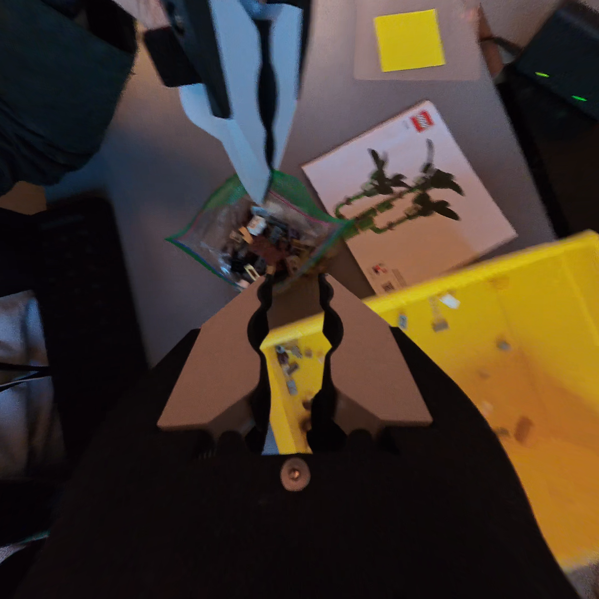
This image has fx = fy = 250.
- the bin at (486, 324) distance from lens (millimetres): 286
- camera range to the bag at (259, 233) (millimetres): 252
- camera depth of the booklet at (421, 201) (millimetres): 302
- less depth (the yellow square note at (409, 39) vs pixel (219, 515)): pixel (219, 515)
- line length the booklet at (421, 201) to the bin at (486, 324) (millimetres): 161
- farther of pixel (553, 284) and pixel (371, 202): pixel (371, 202)
- nearest pick (pixel (396, 166), pixel (225, 433)): pixel (225, 433)
- camera depth of pixel (318, 293) (millimetres): 296
